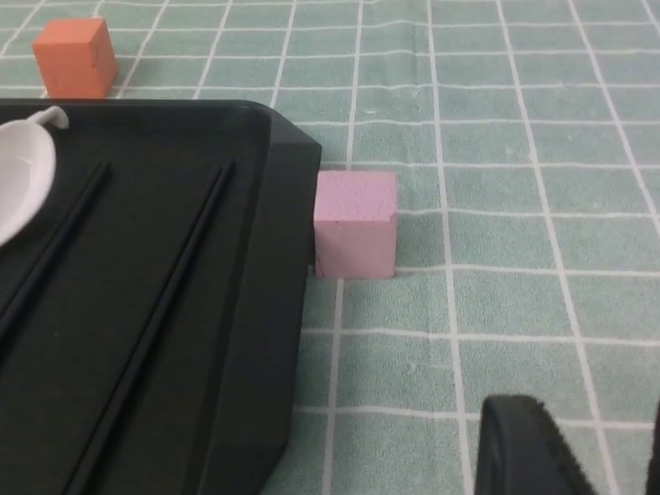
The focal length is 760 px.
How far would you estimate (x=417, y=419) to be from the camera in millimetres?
283

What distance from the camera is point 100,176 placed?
1.346 ft

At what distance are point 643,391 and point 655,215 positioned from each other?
0.11m

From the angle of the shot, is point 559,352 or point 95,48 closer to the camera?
point 559,352

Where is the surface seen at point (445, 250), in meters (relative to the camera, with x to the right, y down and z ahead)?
(0.053, 0.002, 0.354)

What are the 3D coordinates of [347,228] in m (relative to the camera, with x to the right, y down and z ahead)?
(0.007, -0.008, 0.325)

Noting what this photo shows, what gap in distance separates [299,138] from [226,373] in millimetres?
158

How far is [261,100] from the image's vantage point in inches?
18.72

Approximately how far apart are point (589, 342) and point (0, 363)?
0.24 metres

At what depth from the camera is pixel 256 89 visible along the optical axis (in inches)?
19.21

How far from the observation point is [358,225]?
324 mm

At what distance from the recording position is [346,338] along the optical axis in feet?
1.04

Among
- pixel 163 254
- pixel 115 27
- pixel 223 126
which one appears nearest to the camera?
pixel 163 254

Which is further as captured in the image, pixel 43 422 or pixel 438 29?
pixel 438 29

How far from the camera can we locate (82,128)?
45.4 centimetres

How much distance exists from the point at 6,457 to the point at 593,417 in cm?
21.6

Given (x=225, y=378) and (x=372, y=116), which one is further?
(x=372, y=116)

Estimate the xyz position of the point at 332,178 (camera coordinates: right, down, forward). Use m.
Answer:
(0.001, -0.031, 0.346)

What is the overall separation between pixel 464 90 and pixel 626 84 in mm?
92

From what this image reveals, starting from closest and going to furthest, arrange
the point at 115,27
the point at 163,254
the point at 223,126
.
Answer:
the point at 163,254, the point at 223,126, the point at 115,27

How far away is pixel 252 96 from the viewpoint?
1.577 feet

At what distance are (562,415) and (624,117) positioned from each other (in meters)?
0.21

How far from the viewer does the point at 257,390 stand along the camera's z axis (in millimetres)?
263
